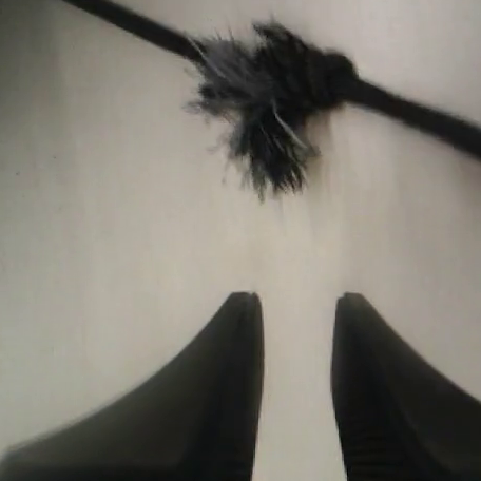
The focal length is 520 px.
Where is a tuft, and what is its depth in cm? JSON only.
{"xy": [267, 84], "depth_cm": 20.0}
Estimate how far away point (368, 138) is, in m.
0.197
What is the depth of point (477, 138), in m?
0.186
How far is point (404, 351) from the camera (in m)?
0.090
